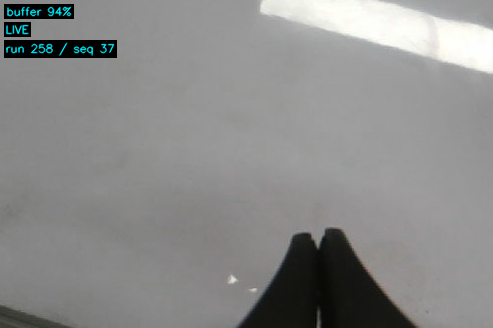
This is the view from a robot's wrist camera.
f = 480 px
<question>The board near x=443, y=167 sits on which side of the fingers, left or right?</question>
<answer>right</answer>
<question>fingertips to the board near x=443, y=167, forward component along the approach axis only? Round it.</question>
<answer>about 8 cm</answer>
